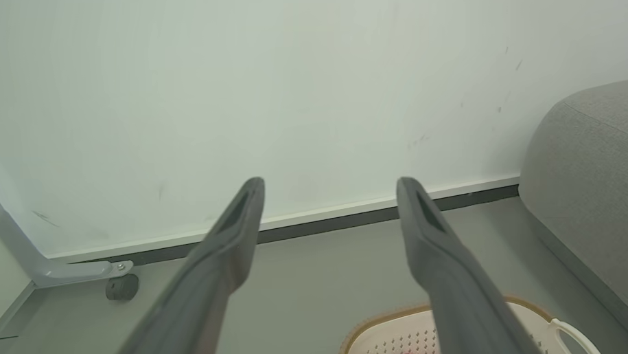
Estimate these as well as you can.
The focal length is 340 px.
Q: please estimate depth for the surface at column 19, row 264
Reply in plain English.
A: 65.8 centimeters from the camera.
Q: Looking at this photo, what's the depth of the surface at column 495, row 236? Reply in plain English.
A: About 73.3 centimeters.
Q: How far off is the surface at column 313, row 339 from whoever took this picture? Reply in plain English.
A: It's 59.7 centimeters away.
Q: How far is the surface at column 51, row 326 from where the picture was taken? Reply in plain English.
A: Approximately 69.0 centimeters.
Q: Now find how far the surface at column 19, row 264 is from the surface at column 68, row 112. Reply in plain English.
A: Around 32.4 centimeters, point to point.
